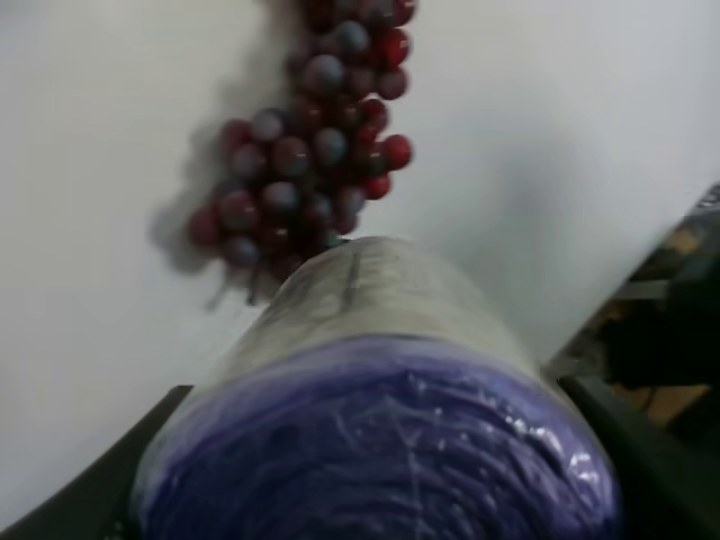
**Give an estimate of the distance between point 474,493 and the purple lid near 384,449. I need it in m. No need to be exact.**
About 0.01m apart.

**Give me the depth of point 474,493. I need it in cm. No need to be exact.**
Roughly 7cm.

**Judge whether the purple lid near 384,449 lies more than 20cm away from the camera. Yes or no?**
No

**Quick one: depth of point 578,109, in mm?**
Looks like 490mm.

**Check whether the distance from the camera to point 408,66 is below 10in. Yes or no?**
No

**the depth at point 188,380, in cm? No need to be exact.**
About 33cm from the camera.

